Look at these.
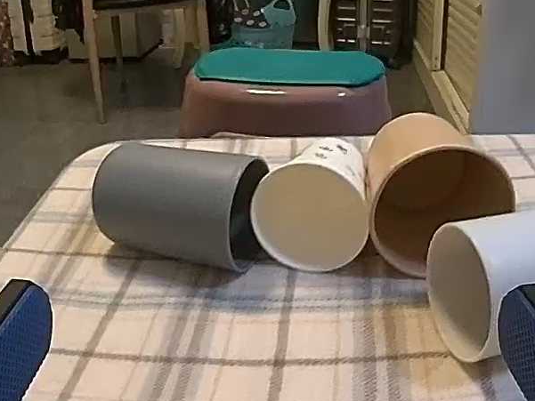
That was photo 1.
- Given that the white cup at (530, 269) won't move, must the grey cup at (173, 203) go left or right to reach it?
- right
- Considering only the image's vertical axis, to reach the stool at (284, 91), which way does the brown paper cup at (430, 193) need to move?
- up
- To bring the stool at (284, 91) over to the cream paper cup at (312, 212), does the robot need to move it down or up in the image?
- down
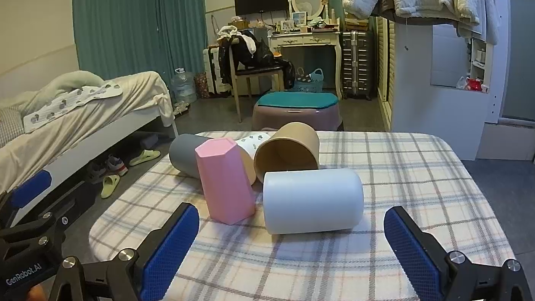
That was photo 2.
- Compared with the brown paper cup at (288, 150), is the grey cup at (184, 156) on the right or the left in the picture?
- left
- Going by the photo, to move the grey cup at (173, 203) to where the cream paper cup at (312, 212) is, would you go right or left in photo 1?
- right
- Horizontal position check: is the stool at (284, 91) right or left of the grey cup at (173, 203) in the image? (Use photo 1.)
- right
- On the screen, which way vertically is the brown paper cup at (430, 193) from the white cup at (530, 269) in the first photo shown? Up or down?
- up
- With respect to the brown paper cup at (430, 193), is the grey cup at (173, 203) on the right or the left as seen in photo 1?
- left
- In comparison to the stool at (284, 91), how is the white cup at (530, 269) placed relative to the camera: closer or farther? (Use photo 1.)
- closer
